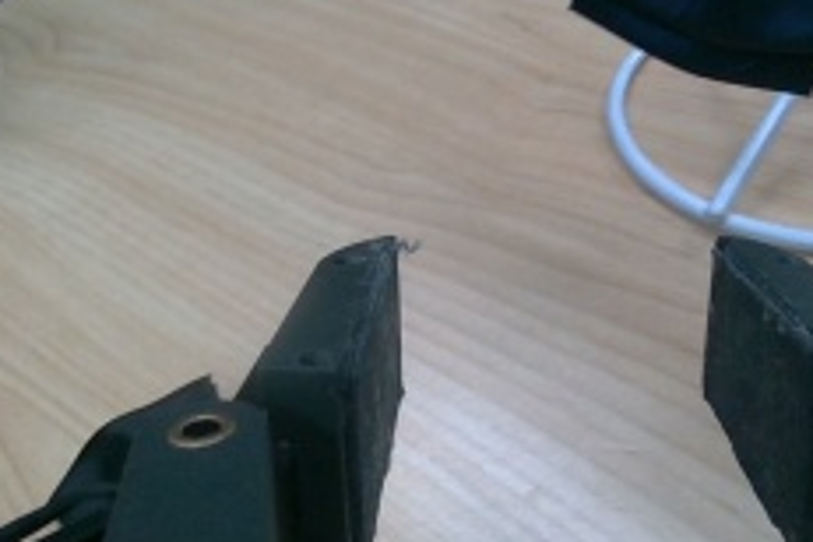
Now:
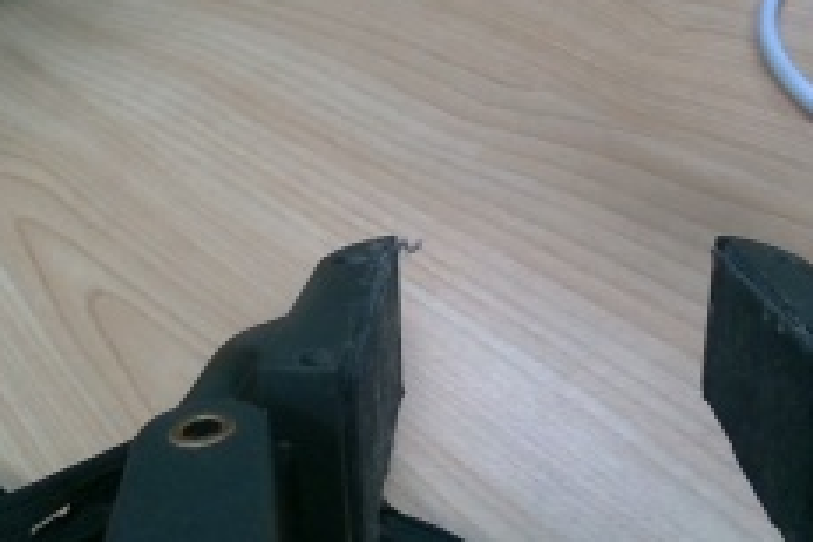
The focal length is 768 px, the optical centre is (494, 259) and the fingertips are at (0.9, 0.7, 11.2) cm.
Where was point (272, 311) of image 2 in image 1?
[152, 394]
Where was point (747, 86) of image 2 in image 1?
[595, 163]
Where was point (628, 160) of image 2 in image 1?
[485, 237]
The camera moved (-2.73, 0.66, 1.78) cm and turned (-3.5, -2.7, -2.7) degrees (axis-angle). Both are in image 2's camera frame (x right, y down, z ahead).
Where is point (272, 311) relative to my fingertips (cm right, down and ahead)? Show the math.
In image 1: (152, 394)
Lens distortion: small
Without the rotation = (152, 394) rotated by (3.5, 2.7, 2.7) degrees = (192, 329)
Disparity in x = 192 - 272 = -80 px
Pixels from centre = 192 - 494 = -302 px
Depth = (focal length × move right - pixels from centre × move ahead) / disparity = (768 × (-2.73) - (-302) × 1.78) / (-80) = (-2096.64 - (-537.56)) / (-80) = -1559.08 / (-80) = 19.5 cm
Right of the camera = (x - centre x) × depth / focal length = (272 - 494) × 19.5 / 768 = -5.6 cm
Down from the camera = (y - centre y) × depth / focal length = (311 - 259) × 19.5 / 768 = 1.3 cm
Offset = (right, down, depth) - fingertips = (-5.6, 1.3, 19.5) - (0.9, 0.7, 11.2) = (-6.5, 0.6, 8.3) cm
Is that point where the fingertips would close? no
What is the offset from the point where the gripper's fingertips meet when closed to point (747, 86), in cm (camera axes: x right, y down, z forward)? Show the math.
In image 1: (595, 163)
Lens distortion: small
Without the rotation = (595, 163) rotated by (3.5, 2.7, 2.7) degrees = (639, 120)
Disparity in x = 639 - 747 = -108 px
Pixels from centre = 639 - 494 = 145 px
Depth = (focal length × move right - pixels from centre × move ahead) / disparity = (768 × (-2.73) - 145 × 1.78) / (-108) = (-2096.64 - 258.1) / (-108) = -2354.74 / (-108) = 21.8 cm
Right of the camera = (x - centre x) × depth / focal length = (747 - 494) × 21.8 / 768 = 7.2 cm
Down from the camera = (y - centre y) × depth / focal length = (86 - 259) × 21.8 / 768 = -4.9 cm
Offset = (right, down, depth) - fingertips = (7.2, -4.9, 21.8) - (0.9, 0.7, 11.2) = (6.3, -5.6, 10.6) cm
Is that point where the fingertips would close? no
